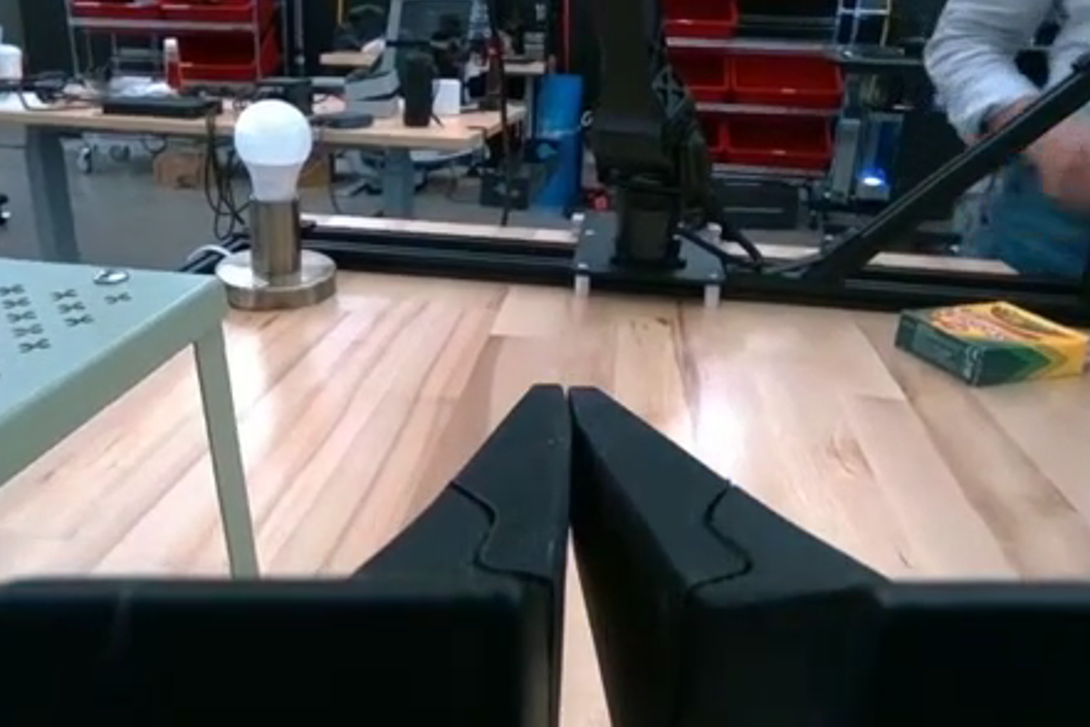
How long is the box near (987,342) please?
About 11.4 cm
